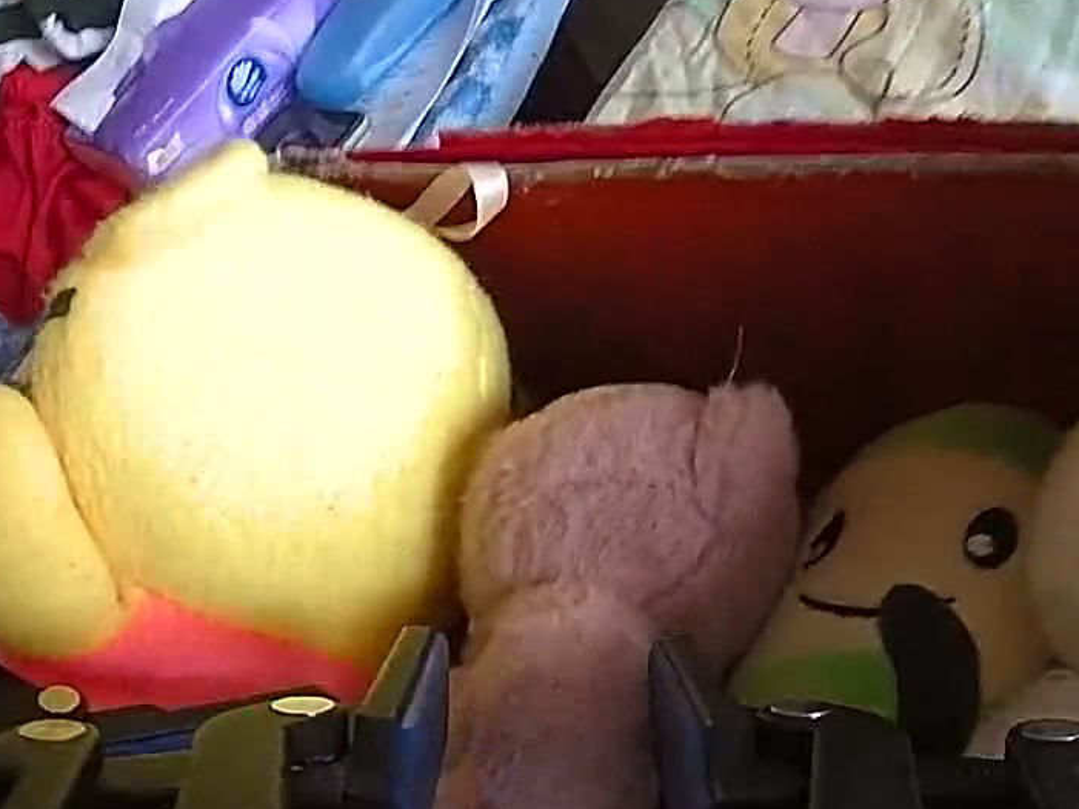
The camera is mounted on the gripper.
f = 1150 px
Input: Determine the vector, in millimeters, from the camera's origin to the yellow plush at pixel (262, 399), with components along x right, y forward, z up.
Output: (-50, 194, -5)
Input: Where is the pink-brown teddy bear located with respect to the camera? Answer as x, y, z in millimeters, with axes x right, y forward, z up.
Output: (13, 189, -24)
